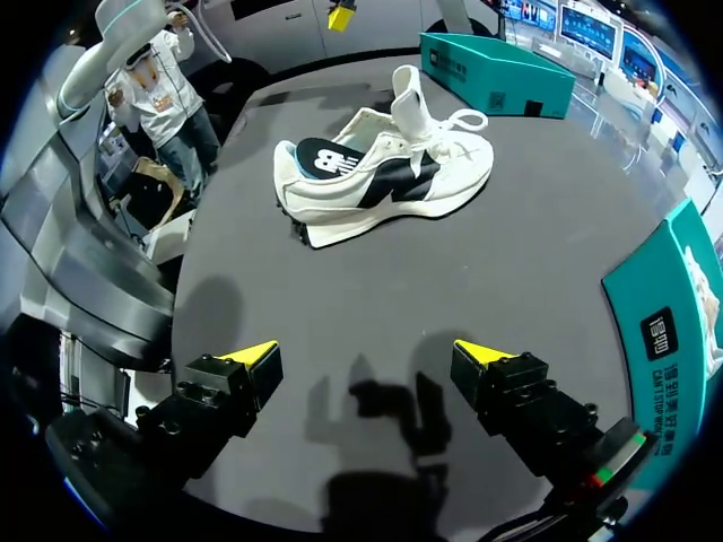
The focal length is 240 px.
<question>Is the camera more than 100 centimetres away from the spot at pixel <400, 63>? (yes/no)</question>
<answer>No.</answer>
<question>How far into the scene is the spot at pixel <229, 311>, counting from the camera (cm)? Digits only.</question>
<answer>26.8</answer>
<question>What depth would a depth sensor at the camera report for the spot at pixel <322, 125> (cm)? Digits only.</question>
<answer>44.9</answer>
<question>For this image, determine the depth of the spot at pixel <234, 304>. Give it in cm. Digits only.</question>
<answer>27.2</answer>
